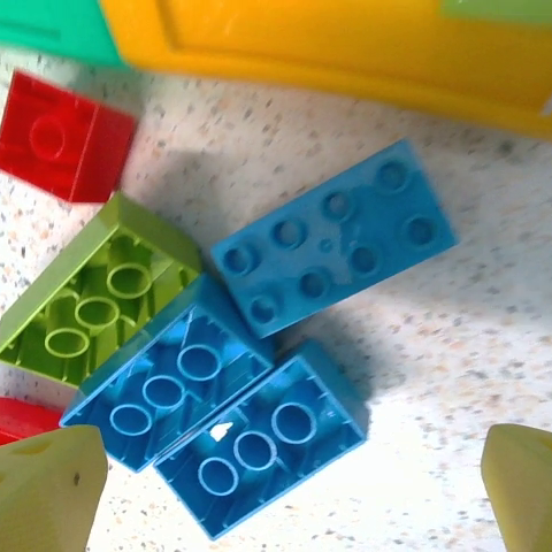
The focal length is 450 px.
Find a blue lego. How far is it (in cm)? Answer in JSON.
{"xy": [303, 416], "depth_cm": 13.7}
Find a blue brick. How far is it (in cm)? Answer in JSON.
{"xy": [196, 357], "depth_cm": 13.8}
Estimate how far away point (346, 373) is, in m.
0.150
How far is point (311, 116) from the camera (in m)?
0.140
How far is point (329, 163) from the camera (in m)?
0.141
